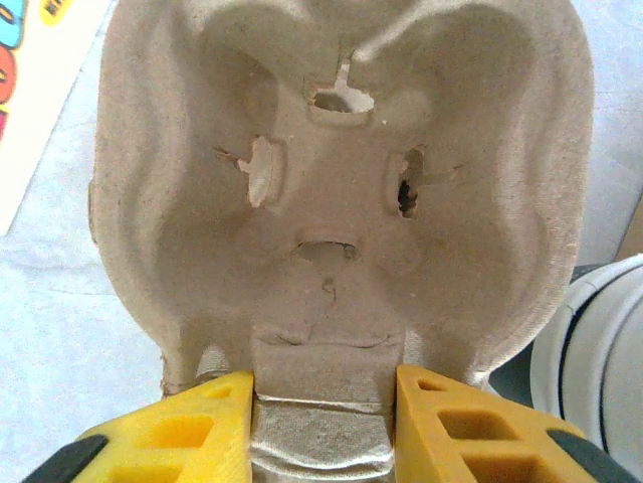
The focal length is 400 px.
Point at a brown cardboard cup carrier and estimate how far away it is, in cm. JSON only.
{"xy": [311, 228], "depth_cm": 12.2}
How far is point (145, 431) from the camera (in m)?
0.067
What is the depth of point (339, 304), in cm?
10.1
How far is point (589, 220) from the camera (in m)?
0.229
